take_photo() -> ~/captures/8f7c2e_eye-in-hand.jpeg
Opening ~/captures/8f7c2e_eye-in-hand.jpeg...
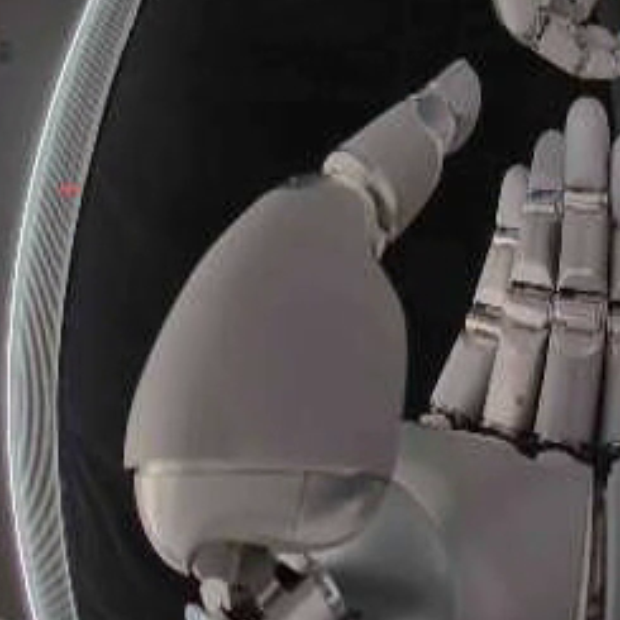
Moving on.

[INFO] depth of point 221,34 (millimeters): 939
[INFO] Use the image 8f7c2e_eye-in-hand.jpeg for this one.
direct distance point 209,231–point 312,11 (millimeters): 535
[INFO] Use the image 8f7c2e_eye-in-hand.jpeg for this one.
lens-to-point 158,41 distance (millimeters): 1116
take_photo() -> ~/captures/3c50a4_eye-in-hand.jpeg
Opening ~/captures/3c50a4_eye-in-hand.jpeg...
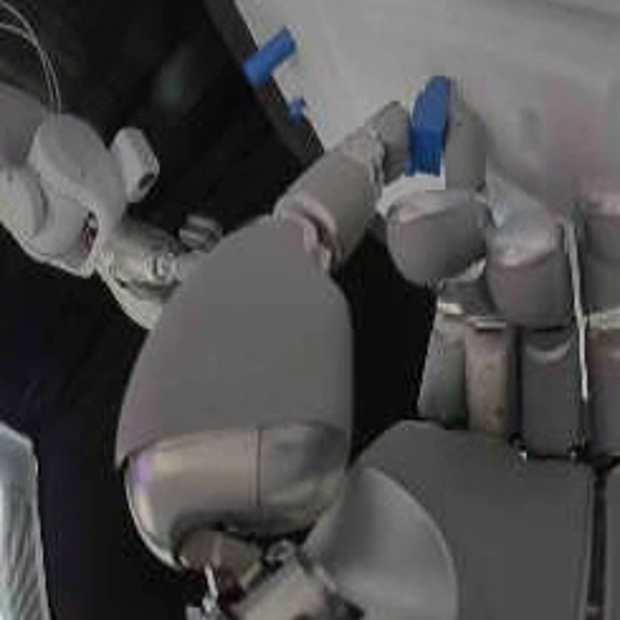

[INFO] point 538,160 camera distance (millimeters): 91
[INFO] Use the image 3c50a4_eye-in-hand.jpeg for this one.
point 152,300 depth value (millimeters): 320
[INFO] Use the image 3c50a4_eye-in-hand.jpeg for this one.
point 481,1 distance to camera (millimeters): 72
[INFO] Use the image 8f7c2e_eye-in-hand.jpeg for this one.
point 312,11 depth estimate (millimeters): 777
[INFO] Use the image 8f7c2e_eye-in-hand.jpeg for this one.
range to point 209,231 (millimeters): 844
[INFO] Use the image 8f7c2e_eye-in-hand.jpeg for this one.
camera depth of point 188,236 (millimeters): 880
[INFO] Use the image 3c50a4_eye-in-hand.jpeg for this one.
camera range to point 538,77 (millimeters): 70
